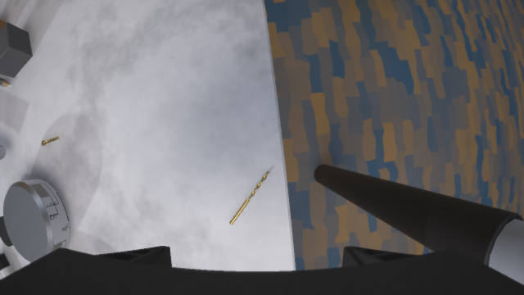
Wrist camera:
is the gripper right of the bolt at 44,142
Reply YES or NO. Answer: YES
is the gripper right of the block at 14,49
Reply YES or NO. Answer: YES
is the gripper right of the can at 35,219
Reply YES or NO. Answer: YES
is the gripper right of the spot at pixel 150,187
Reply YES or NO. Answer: YES
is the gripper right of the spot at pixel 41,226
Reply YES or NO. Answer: YES
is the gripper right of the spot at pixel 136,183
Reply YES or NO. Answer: YES
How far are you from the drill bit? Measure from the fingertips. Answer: 3.2 in
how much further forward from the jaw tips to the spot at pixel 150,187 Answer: 3.3 in
